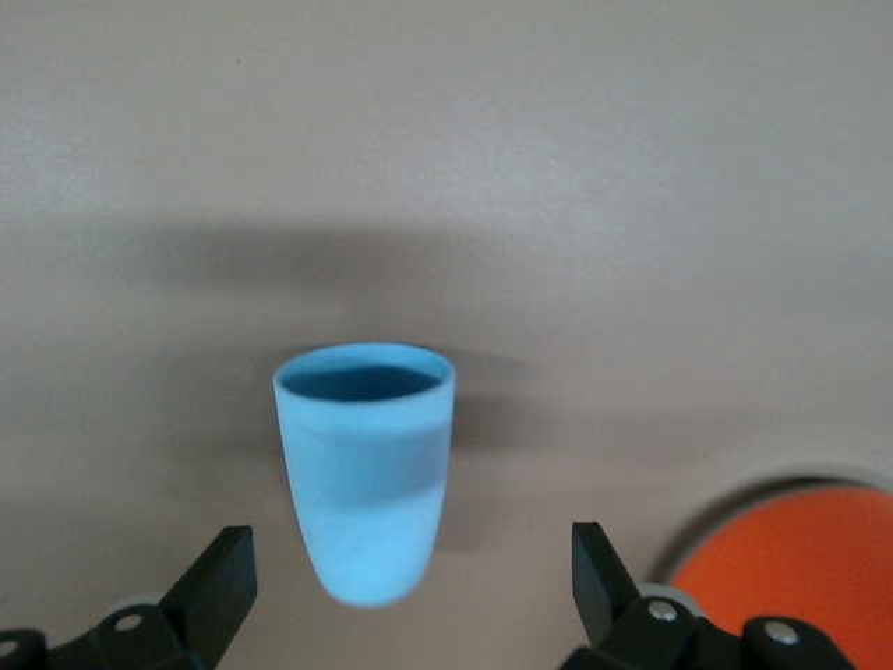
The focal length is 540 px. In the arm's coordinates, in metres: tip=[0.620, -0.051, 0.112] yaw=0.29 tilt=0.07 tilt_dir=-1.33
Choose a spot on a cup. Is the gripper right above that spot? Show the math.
Cup: at (366, 469)
Where the gripper would land: (422, 453)
Error right in the image ≈ -0.022 m
Error up in the image ≈ -0.003 m
Image right, in the arm's axes = (cos(yaw), sin(yaw)) = (cos(0.29), sin(0.29)) = (0.958, 0.286)
Image up, in the arm's axes = (-sin(yaw), cos(yaw)) = (-0.286, 0.958)
Move = error right × image right + error up × image up = -0.022 × (0.958, 0.286) + (-0.003) × (-0.286, 0.958) = (-0.020, -0.009) m
New position = tip + move = (0.620, -0.051) + (-0.020, -0.009) = (0.600, -0.060) m
Length of the move = √((-0.020)² + (-0.009)²) = 0.022 m
Lined up (within 0.02 m)? 0.022 ≥ 0.02, so no
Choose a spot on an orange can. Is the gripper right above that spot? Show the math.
Orange can: at (790, 545)
Where the gripper would land: (422, 453)
Error right in the image ≈ 0.168 m
Error up in the image ≈ -0.054 m
Image right, in the arm's axes = (cos(yaw), sin(yaw)) = (cos(0.29), sin(0.29)) = (0.958, 0.286)
Image up, in the arm's axes = (-sin(yaw), cos(yaw)) = (-0.286, 0.958)
Move = error right × image right + error up × image up = 0.168 × (0.958, 0.286) + (-0.054) × (-0.286, 0.958) = (0.176, -0.004) m
New position = tip + move = (0.620, -0.051) + (0.176, -0.004) = (0.796, -0.055) m
Length of the move = √(0.176² + (-0.004)²) = 0.176 m
Lined up (within 0.02 m)? 0.176 ≥ 0.02, so no
